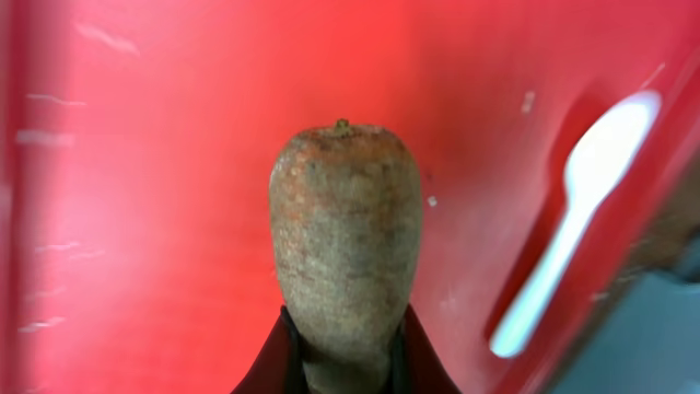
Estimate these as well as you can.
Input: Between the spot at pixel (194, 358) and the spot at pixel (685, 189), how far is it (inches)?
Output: roughly 11.8 in
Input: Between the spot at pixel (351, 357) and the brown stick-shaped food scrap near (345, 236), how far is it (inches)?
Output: roughly 1.1 in
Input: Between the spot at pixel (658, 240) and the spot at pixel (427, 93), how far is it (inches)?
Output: roughly 7.1 in
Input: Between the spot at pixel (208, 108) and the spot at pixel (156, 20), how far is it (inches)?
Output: roughly 1.5 in
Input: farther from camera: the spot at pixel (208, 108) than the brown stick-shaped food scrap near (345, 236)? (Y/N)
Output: Y
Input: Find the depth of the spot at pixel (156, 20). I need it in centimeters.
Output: It's about 14.0 cm away.
